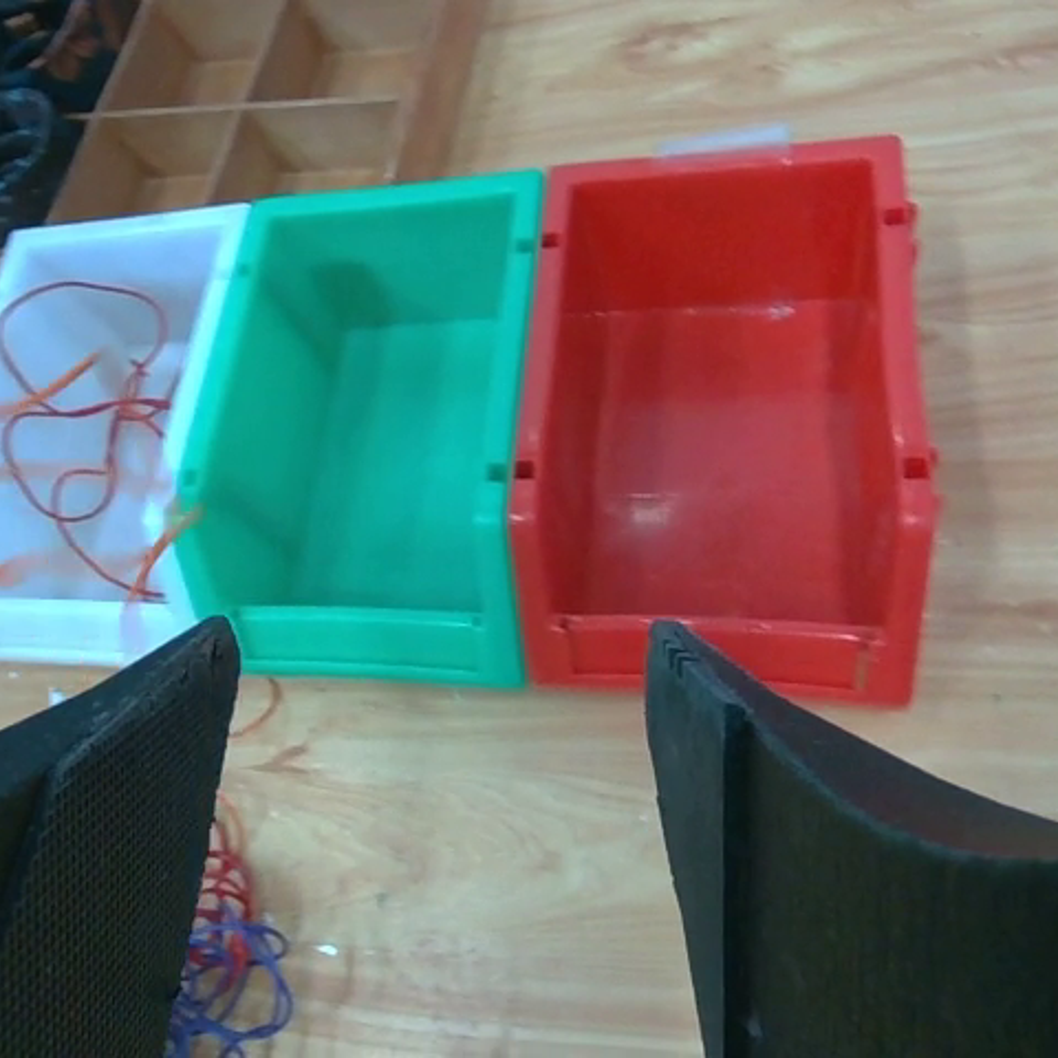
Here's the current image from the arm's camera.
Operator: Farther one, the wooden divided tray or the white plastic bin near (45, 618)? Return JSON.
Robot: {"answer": "wooden divided tray"}
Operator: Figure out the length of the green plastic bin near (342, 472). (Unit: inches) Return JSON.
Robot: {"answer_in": 7.2}
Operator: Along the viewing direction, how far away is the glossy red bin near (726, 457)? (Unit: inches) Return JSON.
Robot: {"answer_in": 14.3}
